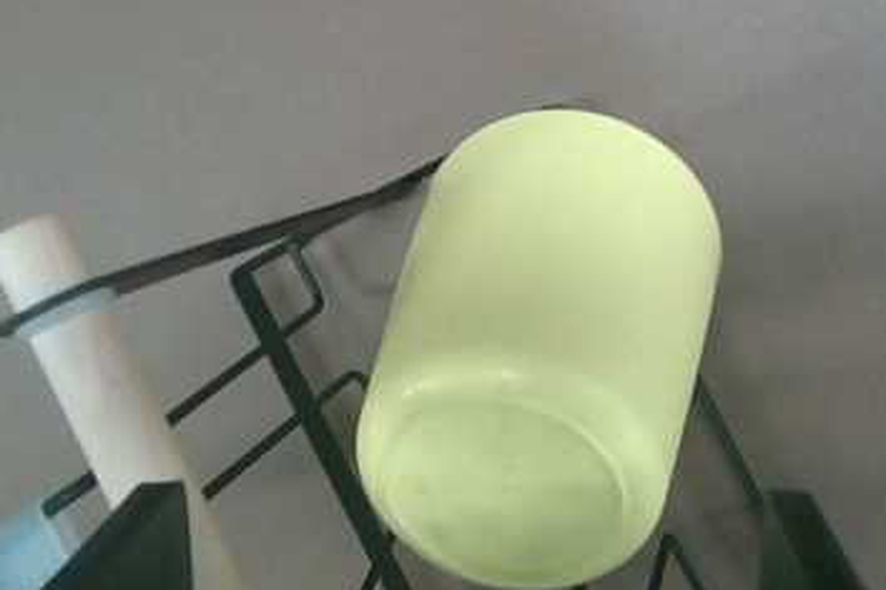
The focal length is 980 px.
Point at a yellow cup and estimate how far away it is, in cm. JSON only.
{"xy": [533, 377], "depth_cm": 16.5}
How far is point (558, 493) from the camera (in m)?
0.172
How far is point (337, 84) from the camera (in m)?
0.331
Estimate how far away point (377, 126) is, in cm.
33.0
